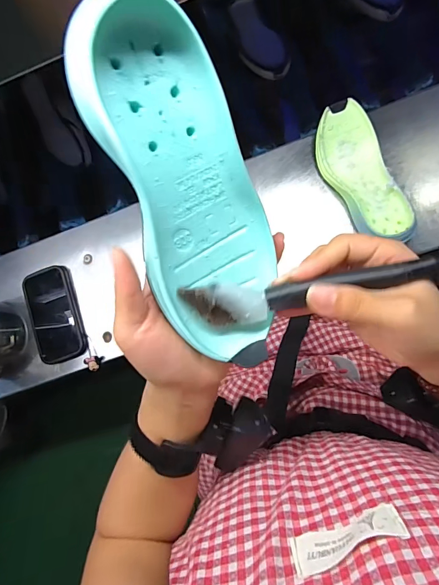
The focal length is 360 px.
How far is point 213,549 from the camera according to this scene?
240mm

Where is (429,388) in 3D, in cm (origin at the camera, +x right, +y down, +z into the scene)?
(15.3, 6.9, 26.4)

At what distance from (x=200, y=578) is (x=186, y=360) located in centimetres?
12.6

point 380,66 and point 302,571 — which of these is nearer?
point 302,571

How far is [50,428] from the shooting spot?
1683 mm

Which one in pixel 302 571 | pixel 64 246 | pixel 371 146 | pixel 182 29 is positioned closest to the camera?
pixel 182 29

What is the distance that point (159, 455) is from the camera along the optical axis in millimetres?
271

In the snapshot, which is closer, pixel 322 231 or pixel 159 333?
pixel 159 333

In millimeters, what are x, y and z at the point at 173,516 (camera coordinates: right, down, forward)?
(-37, 182, 306)

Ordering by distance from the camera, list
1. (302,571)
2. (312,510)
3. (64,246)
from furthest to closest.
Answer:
(64,246)
(312,510)
(302,571)

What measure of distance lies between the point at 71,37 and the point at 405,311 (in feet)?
0.70

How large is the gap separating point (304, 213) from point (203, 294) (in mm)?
412

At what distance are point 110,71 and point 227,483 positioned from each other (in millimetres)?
307

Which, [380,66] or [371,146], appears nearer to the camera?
[371,146]

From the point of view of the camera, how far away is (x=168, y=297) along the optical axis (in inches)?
8.56

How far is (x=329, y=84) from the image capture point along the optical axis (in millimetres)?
644

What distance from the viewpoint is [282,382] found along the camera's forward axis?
0.44 m

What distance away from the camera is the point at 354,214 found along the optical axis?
527mm

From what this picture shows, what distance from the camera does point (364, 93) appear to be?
62.9 cm

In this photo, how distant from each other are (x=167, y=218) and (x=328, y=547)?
21.1 cm

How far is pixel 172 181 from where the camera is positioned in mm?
205

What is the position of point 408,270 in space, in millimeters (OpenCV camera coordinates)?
(109, -13, 206)

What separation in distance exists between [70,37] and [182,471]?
27.7 centimetres
